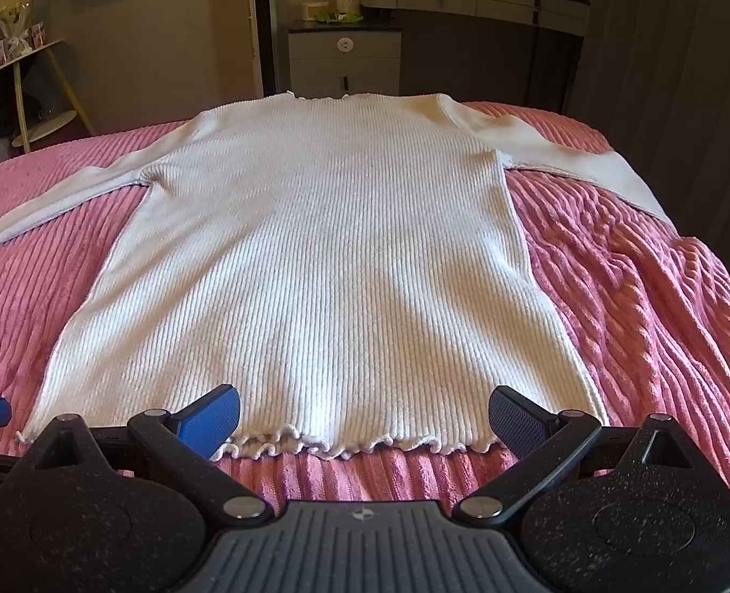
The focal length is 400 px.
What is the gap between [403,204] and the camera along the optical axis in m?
0.346

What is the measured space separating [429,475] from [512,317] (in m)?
0.116

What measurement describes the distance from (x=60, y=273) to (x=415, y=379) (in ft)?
1.096

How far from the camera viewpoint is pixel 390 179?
1.235 feet

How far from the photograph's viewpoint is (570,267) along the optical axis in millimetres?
298

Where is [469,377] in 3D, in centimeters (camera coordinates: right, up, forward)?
(6.0, -4.7, 22.2)

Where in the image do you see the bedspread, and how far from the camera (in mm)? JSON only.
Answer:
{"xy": [654, 319], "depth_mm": 260}

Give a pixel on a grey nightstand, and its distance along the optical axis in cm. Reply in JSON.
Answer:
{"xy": [344, 60], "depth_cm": 126.0}

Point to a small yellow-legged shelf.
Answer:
(34, 87)

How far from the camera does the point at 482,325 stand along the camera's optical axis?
24.9 cm

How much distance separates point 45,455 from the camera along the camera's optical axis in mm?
61

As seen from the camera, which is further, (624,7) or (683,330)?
(624,7)

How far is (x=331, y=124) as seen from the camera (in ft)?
1.592

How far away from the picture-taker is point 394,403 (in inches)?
8.48

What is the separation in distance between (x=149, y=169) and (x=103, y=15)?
1.870m

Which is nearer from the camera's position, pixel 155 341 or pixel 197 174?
pixel 155 341

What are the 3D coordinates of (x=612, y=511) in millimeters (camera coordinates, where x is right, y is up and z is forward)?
(40, -35, 49)

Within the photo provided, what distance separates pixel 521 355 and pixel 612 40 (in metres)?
1.501

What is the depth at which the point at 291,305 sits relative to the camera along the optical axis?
0.266 m

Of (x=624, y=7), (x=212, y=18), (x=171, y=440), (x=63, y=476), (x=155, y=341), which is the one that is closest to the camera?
(x=63, y=476)
